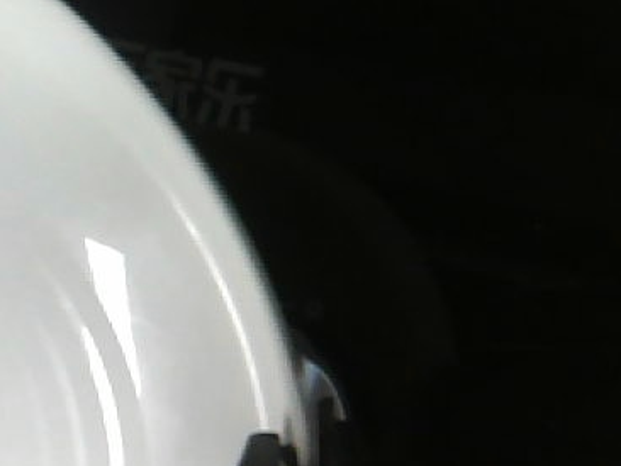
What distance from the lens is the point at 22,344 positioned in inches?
5.23

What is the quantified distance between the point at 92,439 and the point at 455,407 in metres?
0.076

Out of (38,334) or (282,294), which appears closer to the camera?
(38,334)

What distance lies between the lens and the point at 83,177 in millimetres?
129

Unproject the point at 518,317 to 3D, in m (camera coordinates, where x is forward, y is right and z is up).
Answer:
(0.170, 0.042, -0.017)

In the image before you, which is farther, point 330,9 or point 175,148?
point 330,9

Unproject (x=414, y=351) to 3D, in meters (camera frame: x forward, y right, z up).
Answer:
(0.175, 0.022, -0.025)

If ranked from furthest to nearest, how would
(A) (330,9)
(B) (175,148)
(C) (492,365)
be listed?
(A) (330,9), (C) (492,365), (B) (175,148)

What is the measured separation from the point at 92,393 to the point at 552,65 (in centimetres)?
11.2

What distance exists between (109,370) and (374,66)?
0.303 ft

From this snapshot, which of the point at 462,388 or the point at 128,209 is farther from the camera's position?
the point at 462,388

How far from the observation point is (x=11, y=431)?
0.134m

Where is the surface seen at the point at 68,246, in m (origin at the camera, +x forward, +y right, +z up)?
(0.131, -0.038, -0.002)

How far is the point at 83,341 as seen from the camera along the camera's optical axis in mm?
131

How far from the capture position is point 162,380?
0.128 metres

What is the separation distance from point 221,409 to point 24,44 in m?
0.063

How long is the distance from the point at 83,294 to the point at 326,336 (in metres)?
0.063

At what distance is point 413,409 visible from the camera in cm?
17.3

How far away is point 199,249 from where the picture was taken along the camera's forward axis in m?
0.125

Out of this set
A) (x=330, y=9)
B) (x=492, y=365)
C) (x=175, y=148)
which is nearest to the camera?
(x=175, y=148)

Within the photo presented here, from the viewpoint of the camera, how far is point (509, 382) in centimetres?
16.9

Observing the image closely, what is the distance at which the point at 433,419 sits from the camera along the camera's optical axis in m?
0.172
